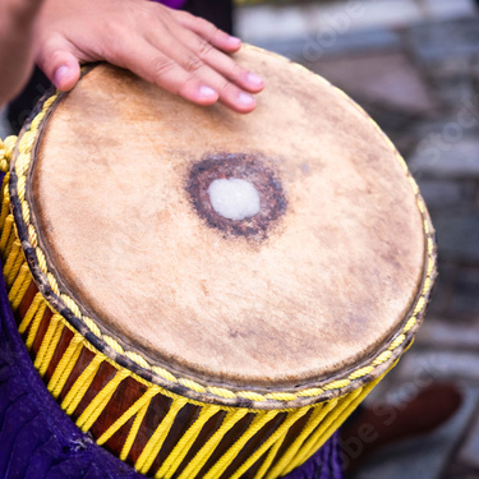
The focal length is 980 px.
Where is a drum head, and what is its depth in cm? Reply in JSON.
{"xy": [219, 262], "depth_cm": 64.3}
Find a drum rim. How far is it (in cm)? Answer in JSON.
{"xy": [162, 374], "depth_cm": 60.5}
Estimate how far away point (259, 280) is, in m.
0.641
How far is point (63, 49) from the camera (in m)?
0.719
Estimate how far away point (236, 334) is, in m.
0.620
